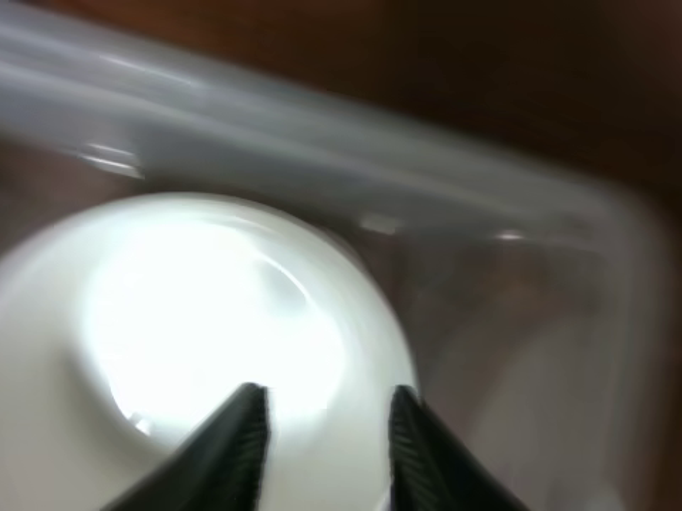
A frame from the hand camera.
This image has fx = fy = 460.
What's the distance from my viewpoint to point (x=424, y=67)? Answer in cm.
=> 17.4
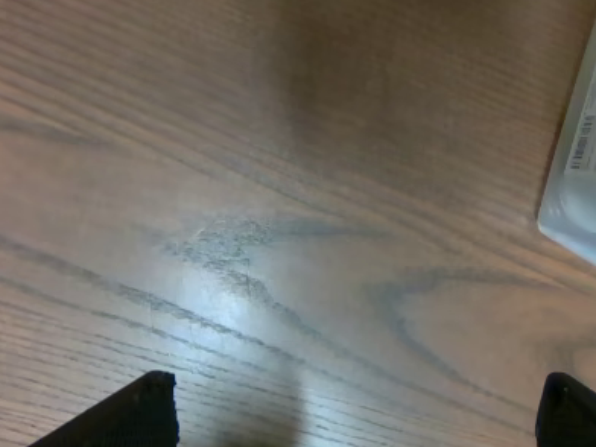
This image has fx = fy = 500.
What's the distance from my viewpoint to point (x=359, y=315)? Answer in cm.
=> 27.0
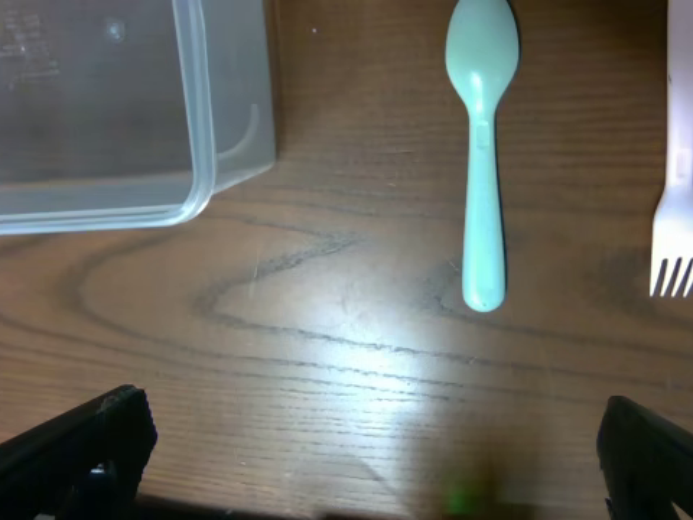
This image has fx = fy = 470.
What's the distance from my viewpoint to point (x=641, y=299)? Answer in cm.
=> 23.5
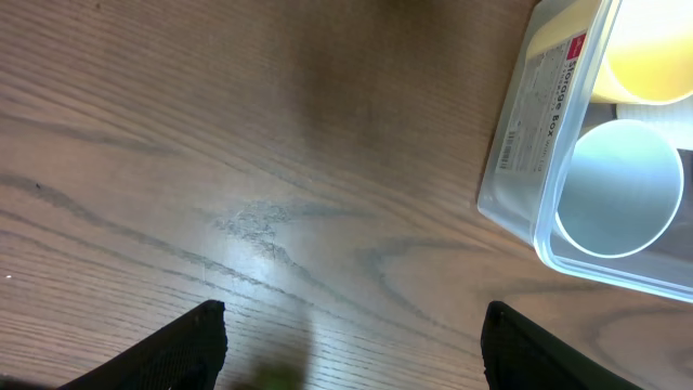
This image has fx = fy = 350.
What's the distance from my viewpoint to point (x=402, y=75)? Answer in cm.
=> 25.4
